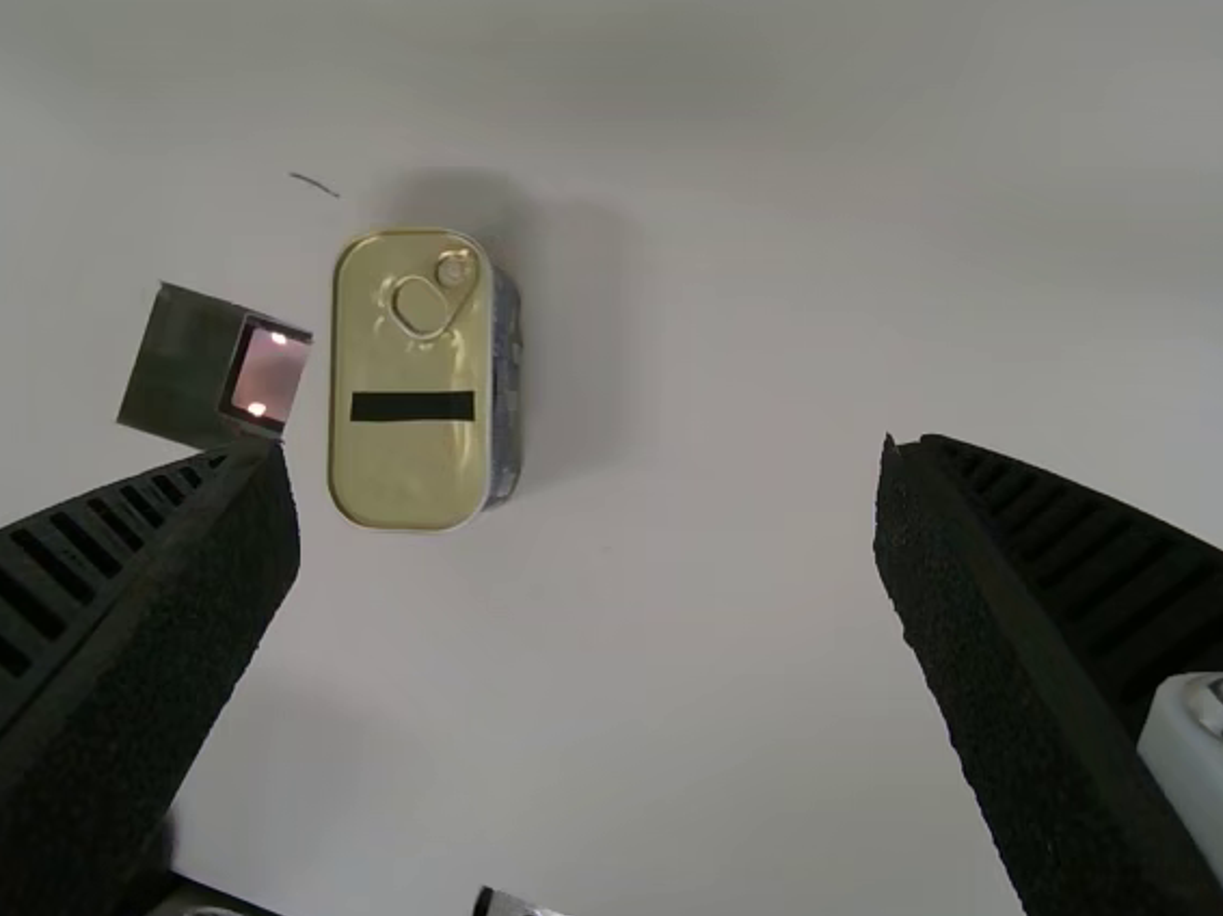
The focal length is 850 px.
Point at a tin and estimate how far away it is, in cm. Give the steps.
Location: (413, 411)
Endpoints: (423, 530), (428, 230)
Span in pixels = √((428 - 423)² + (530 - 230)²) = 300 px
Real span ≈ 10.0 cm
Distance from the camera = focal length · real span / span in pixels = 850 · 10.0 / 300 = 28.3 cm
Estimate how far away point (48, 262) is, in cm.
35.2
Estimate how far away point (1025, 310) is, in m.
0.31
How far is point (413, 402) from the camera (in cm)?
28.1
